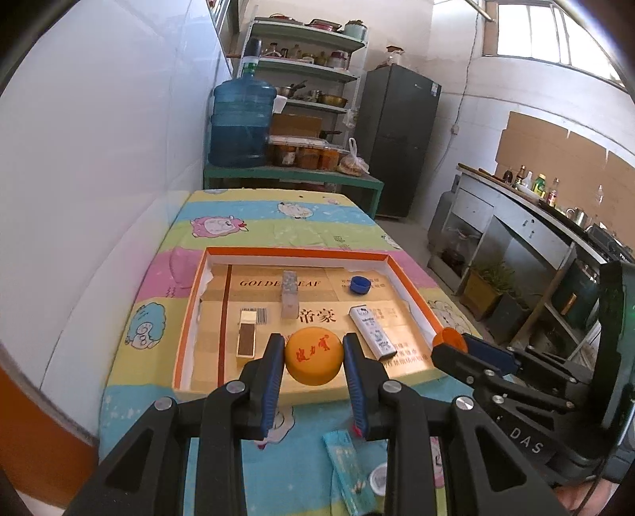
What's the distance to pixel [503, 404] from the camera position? 0.078 m
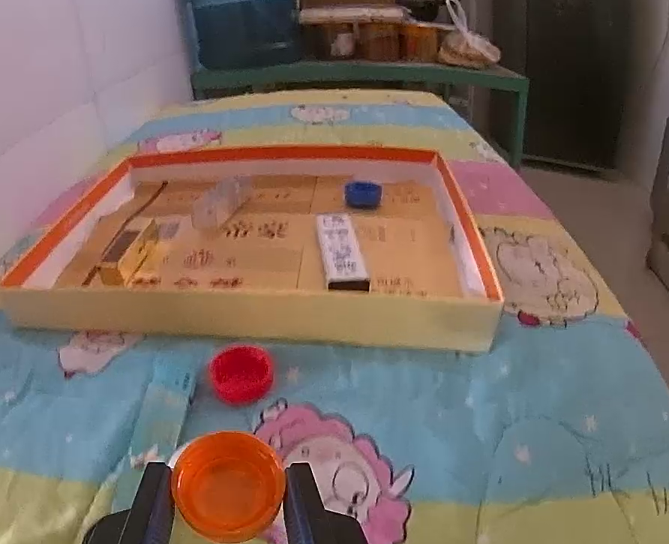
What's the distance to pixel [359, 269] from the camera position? 0.278 m
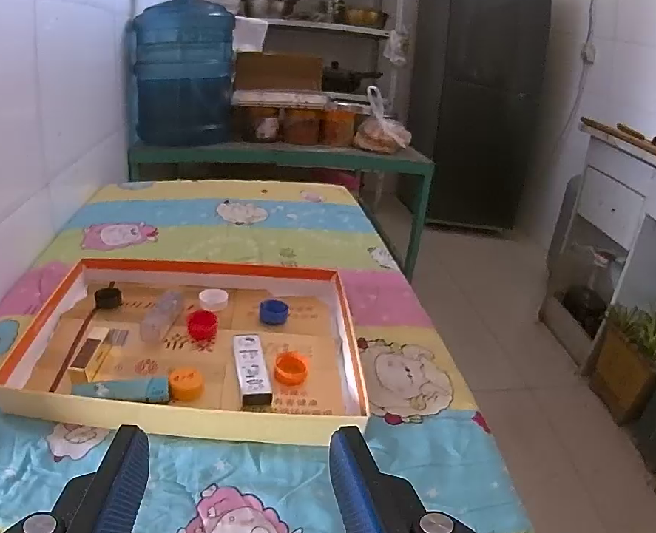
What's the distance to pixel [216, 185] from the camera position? 0.859 m
